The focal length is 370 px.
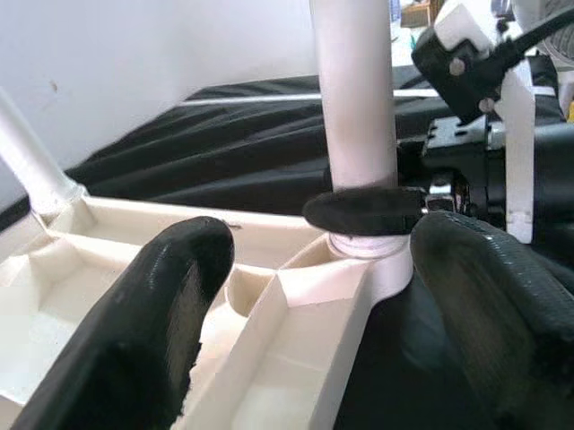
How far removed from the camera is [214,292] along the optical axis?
92 millimetres

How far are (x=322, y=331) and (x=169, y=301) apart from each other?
165mm

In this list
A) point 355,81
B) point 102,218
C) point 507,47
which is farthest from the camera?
point 102,218

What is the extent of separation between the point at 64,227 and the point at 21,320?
9.7 centimetres

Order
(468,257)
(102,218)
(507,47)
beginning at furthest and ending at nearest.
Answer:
1. (102,218)
2. (507,47)
3. (468,257)

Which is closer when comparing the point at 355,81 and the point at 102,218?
the point at 355,81

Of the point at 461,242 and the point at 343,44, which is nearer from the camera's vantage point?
the point at 461,242

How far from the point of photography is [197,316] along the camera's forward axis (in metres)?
0.08

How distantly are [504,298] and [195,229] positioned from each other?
6.3 cm

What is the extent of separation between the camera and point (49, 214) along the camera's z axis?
1.187ft

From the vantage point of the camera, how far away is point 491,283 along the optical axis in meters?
0.07

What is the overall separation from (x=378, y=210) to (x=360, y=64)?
7.3 centimetres

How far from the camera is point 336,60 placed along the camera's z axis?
0.605 ft

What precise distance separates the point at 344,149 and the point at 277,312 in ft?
0.35

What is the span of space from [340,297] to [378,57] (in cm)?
13.8

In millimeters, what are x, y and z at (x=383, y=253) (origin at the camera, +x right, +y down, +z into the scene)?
(55, 22, 219)

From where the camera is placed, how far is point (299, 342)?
215mm

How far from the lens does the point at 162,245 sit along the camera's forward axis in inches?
2.99

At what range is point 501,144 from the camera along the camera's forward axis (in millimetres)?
161

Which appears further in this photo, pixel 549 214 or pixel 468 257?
pixel 549 214

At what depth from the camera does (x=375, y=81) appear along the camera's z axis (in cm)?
18.5

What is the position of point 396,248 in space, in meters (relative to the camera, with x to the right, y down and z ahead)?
(0.063, 0.019, 0.217)

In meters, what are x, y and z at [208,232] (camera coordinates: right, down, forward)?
(-0.019, 0.004, 0.087)
